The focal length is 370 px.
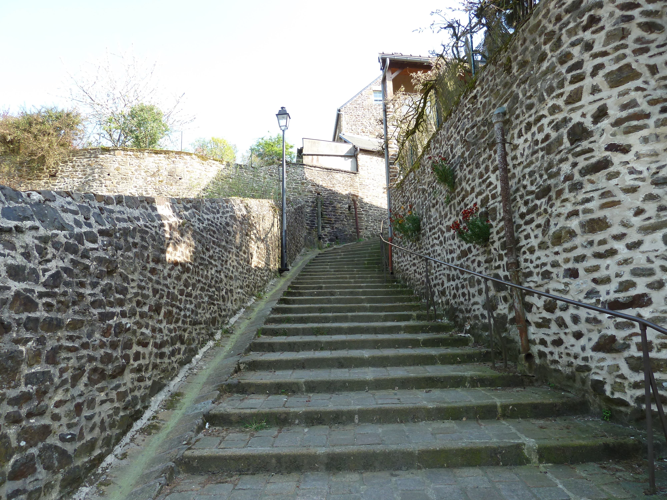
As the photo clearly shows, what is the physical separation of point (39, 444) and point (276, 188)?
14.4 m

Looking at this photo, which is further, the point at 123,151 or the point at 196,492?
the point at 123,151

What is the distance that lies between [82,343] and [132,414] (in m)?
0.92

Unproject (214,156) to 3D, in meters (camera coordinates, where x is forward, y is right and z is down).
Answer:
(15.23, -4.96, -3.90)

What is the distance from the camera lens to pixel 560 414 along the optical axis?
10.1 feet

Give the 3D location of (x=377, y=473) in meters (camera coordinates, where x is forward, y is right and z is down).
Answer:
(2.60, 0.31, 1.59)

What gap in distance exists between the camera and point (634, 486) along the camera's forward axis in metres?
2.26

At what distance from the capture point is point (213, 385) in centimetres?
385

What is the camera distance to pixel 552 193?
129 inches

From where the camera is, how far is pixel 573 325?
122 inches

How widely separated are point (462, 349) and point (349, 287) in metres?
3.03

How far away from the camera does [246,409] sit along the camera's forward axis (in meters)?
3.29

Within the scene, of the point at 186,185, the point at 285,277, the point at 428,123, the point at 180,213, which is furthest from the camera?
the point at 186,185

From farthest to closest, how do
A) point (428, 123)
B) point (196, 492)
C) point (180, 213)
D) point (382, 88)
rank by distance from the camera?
point (382, 88) → point (428, 123) → point (180, 213) → point (196, 492)

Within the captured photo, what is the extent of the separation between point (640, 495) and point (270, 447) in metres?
2.38

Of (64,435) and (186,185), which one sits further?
(186,185)

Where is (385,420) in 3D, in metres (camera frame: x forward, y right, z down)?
(3.18, 0.46, 1.48)

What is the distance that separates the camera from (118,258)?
322 centimetres

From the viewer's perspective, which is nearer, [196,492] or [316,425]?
[196,492]

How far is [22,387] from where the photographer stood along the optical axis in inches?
86.7

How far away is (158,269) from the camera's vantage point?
3873mm

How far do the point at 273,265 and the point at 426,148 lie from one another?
4.40 metres

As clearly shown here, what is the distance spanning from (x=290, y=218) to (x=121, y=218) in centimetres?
798
